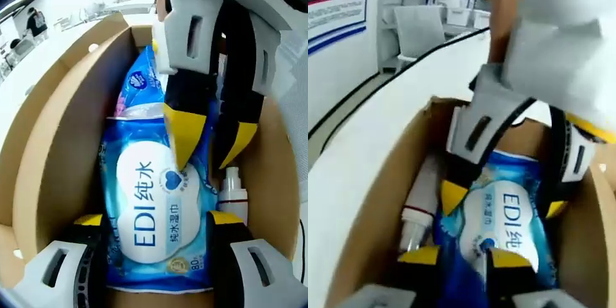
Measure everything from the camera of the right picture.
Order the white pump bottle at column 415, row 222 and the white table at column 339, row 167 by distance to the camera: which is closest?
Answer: That's the white pump bottle.
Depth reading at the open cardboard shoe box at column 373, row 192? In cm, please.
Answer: Roughly 9.4 cm.
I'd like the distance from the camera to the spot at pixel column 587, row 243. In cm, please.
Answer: The spot at pixel column 587, row 243 sits about 9.7 cm away.
